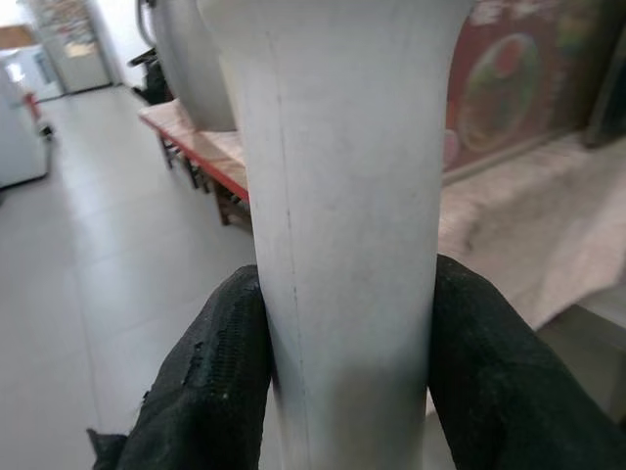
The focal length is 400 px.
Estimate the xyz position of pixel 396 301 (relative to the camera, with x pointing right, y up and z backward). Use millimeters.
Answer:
(14, -12, -71)

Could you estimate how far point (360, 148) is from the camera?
62 millimetres

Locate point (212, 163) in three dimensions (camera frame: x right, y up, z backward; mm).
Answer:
(-141, 98, -547)

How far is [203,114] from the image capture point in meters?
0.624

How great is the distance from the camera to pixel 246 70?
6.4 centimetres

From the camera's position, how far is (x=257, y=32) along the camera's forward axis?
0.194 ft

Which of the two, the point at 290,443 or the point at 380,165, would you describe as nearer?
the point at 380,165

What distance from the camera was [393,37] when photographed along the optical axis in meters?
0.056

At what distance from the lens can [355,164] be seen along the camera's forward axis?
2.46 inches

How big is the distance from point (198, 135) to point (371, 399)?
639mm

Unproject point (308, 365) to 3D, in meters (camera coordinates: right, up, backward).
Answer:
(-0.001, -0.025, -0.076)

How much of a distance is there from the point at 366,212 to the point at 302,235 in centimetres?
1.1

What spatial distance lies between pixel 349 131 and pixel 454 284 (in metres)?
0.042

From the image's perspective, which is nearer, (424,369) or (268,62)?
(268,62)

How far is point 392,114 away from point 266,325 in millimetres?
48

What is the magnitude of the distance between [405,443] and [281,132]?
2.69 inches

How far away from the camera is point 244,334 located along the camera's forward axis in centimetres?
7.5

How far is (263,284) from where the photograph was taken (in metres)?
0.079

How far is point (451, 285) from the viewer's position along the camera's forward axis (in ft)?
0.274
